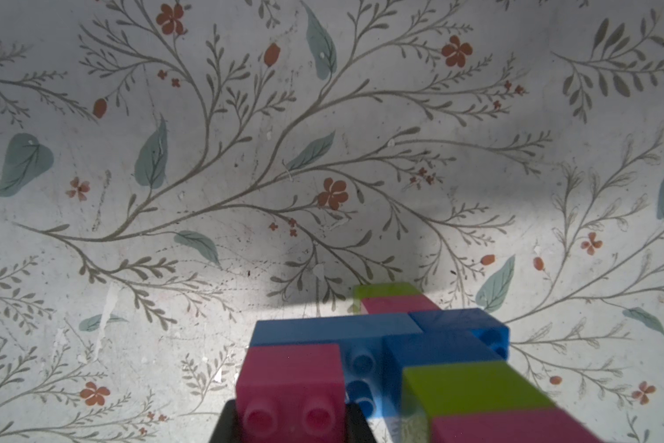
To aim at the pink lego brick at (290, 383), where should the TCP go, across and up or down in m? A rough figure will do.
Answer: Left 0.01 m; up 0.02 m
